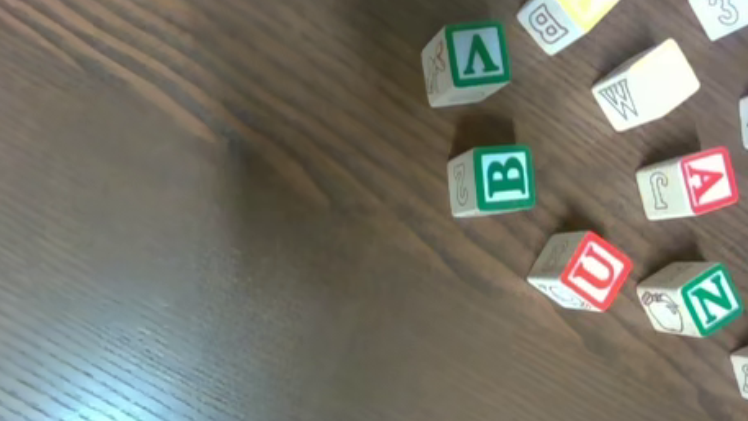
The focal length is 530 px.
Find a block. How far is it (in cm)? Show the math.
Location: (581, 271)
Opposite edges: (543, 249), (617, 293)
Size in pixels = √((617 - 543)² + (293 - 249)²) = 86 px
Physical size ≈ 4.1 cm
Distance from the camera = focal length · physical size / size in pixels = 530 · 4.1 / 86 = 25.3 cm
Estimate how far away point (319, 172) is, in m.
0.270
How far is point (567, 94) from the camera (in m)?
0.289
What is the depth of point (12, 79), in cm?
24.8
